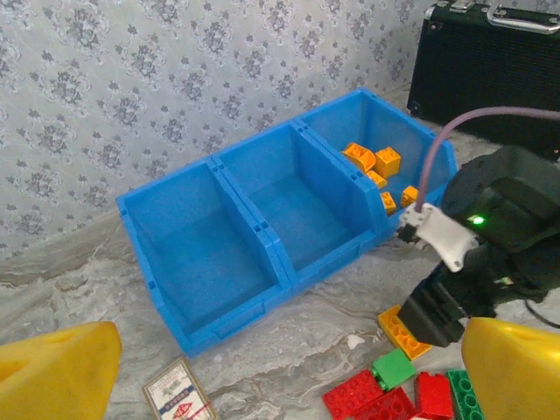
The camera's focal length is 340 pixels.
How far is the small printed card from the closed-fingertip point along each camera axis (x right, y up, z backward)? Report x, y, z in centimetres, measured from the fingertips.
(-13.0, -18.6, -31.3)
